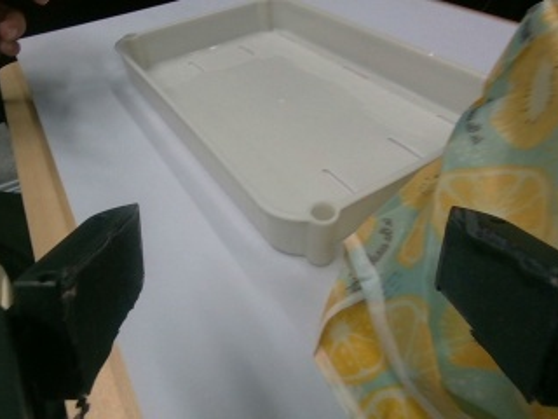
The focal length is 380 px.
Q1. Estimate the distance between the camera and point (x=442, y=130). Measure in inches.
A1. approximately 12.0 inches

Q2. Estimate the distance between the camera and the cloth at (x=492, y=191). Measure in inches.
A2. approximately 5.9 inches

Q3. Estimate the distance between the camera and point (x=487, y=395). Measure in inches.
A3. approximately 4.3 inches

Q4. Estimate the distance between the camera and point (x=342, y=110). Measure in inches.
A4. approximately 12.9 inches

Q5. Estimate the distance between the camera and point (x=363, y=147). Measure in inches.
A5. approximately 11.5 inches

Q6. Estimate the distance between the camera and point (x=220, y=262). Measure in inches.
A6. approximately 8.8 inches

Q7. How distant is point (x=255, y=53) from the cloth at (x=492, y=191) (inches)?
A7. approximately 13.1 inches

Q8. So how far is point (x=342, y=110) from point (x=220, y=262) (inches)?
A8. approximately 7.1 inches

